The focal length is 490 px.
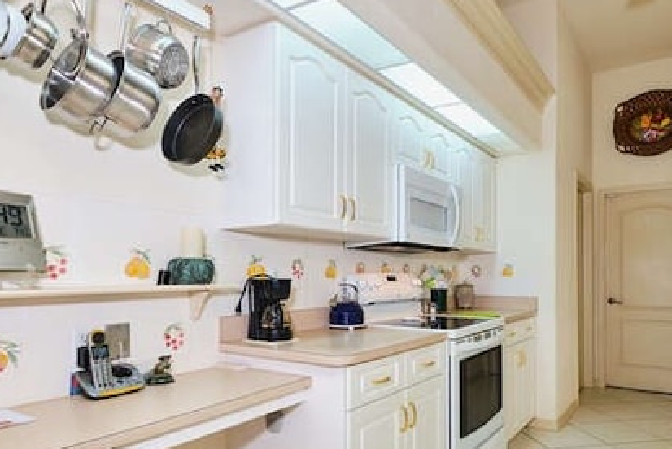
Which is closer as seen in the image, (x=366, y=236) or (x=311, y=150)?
(x=311, y=150)

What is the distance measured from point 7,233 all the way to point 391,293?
2021 mm

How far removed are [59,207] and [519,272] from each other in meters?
3.16

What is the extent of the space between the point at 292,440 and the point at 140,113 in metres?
1.27

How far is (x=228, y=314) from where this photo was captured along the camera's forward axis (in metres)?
2.05

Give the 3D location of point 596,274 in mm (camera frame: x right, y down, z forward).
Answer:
(2696, 515, 4835)

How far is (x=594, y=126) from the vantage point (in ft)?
16.2

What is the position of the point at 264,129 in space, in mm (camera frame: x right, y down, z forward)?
(-267, -358, 1935)

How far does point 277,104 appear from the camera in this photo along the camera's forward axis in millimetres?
1919

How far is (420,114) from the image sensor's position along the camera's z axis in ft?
9.35

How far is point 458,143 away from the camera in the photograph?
3315mm

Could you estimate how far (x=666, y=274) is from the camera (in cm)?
449

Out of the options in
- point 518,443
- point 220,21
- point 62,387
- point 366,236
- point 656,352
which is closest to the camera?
point 62,387

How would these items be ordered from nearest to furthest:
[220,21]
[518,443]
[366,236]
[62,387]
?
[62,387]
[220,21]
[366,236]
[518,443]

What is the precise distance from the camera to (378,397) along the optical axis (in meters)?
1.82

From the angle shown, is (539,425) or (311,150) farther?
(539,425)

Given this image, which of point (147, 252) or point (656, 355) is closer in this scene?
point (147, 252)

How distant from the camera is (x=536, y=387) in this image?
3.55 metres

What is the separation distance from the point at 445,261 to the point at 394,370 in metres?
1.98

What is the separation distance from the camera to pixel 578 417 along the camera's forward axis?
12.4 ft

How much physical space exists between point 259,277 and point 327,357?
52 cm

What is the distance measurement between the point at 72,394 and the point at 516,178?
3325mm

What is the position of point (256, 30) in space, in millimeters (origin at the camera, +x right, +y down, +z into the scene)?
(-300, -745, 1991)
